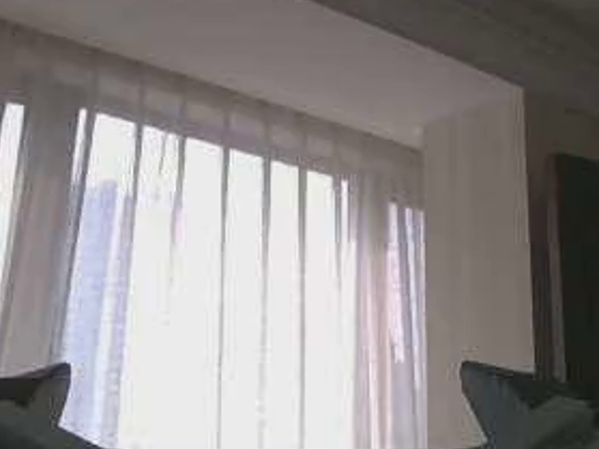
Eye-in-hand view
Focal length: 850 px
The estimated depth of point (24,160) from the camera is 8.2 ft.
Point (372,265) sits 11.0 ft from the camera.
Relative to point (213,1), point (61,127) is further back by 1.6 ft.
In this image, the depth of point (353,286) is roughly 10.7 ft.
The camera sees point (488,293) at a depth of 8.4 ft.
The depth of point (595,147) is 9.1 ft.
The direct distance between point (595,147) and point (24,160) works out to 5.9 ft.
